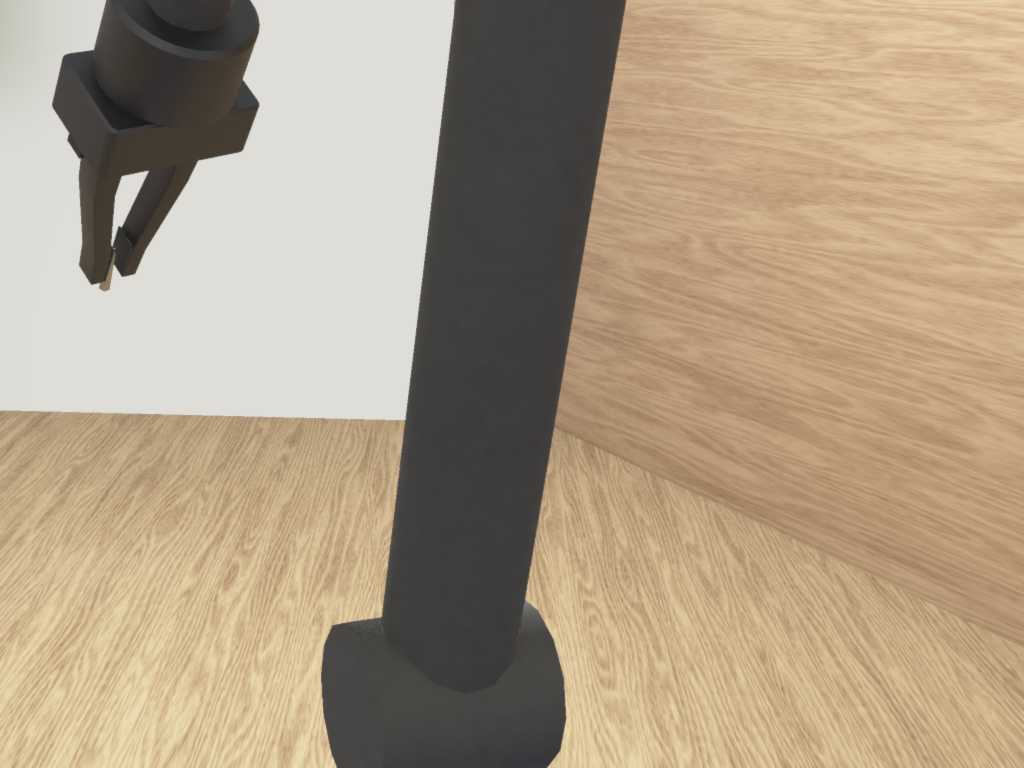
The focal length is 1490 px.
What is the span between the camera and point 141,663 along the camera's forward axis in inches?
120.51

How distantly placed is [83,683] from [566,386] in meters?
2.30

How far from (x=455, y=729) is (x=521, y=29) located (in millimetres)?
198

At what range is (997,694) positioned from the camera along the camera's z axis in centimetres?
305.6

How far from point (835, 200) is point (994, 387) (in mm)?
670

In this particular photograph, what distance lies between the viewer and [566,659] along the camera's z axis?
124.16 inches

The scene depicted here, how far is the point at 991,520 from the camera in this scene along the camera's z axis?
3.35 metres

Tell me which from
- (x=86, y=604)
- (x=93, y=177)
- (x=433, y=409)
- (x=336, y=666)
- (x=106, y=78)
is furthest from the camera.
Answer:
(x=86, y=604)

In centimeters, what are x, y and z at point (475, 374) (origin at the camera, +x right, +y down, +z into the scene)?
(-0.9, -0.2, 37.9)

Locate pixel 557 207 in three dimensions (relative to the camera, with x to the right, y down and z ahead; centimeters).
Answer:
(1.1, -4.3, 36.3)

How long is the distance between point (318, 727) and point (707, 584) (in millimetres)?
1179

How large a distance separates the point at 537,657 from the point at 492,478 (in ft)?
0.23

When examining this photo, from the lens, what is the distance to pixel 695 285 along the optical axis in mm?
4253

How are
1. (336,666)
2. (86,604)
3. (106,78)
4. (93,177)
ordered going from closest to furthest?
(336,666)
(106,78)
(93,177)
(86,604)

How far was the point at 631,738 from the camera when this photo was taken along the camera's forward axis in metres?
2.81

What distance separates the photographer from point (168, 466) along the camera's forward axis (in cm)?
442.3

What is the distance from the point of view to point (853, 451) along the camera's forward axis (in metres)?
3.73

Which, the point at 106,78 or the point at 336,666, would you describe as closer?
the point at 336,666

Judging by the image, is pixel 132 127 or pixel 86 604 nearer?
pixel 132 127

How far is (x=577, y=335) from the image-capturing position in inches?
190.37

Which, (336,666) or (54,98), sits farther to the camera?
(54,98)

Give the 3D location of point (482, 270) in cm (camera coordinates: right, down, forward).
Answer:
(-0.7, -2.8, 36.8)

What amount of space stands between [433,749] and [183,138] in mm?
433
